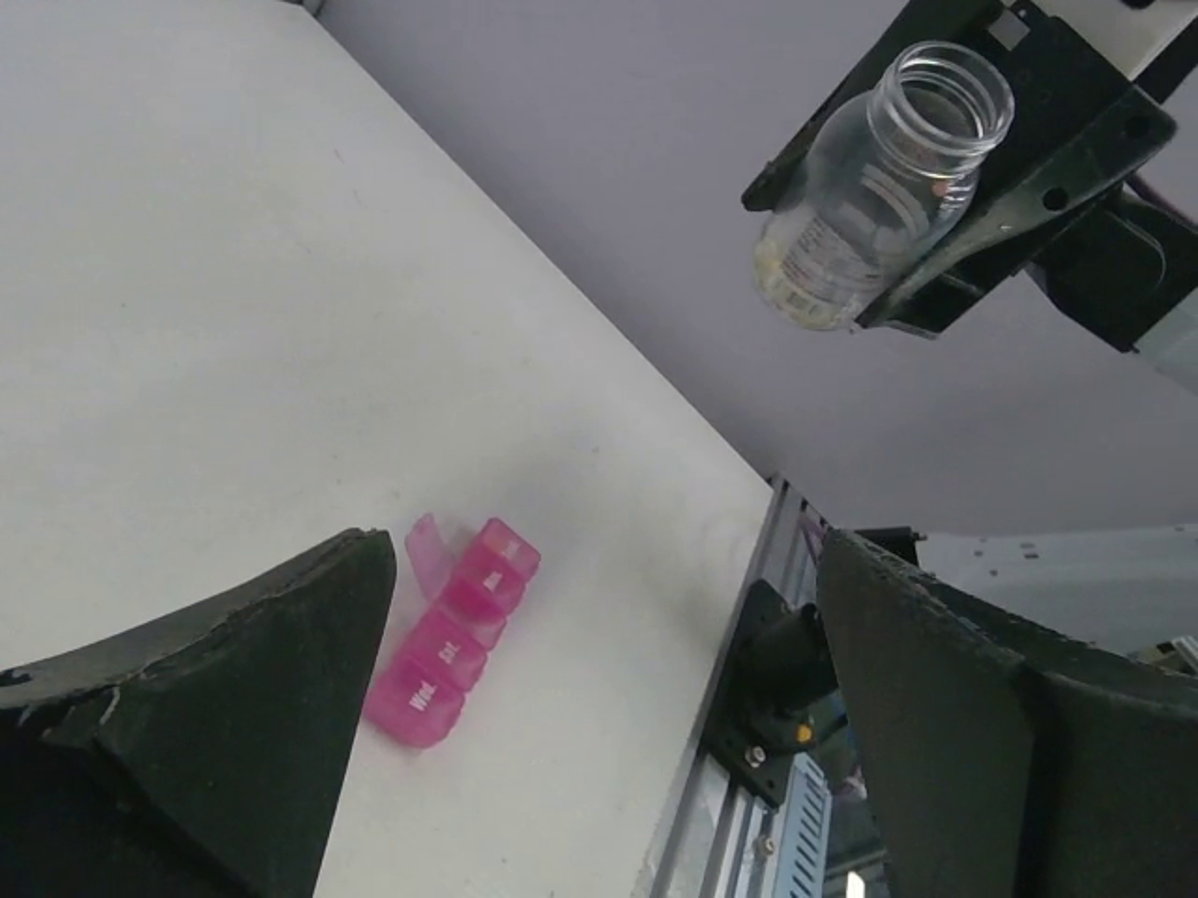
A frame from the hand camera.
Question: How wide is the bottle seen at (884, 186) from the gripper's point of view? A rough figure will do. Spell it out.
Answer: forty-eight millimetres

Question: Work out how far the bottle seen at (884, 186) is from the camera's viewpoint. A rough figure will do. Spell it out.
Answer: two hundred six millimetres

